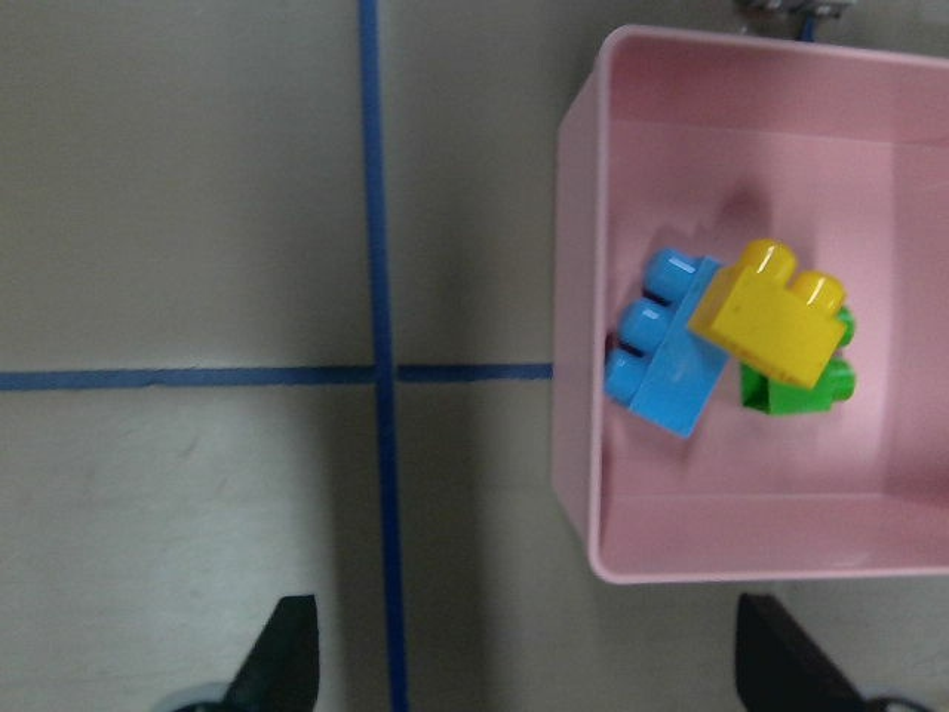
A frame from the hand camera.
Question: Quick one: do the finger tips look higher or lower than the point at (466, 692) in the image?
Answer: higher

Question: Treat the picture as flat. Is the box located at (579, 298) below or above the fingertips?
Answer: above

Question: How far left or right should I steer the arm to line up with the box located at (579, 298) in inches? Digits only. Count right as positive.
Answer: 1.4

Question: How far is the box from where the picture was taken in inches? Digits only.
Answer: 13.0

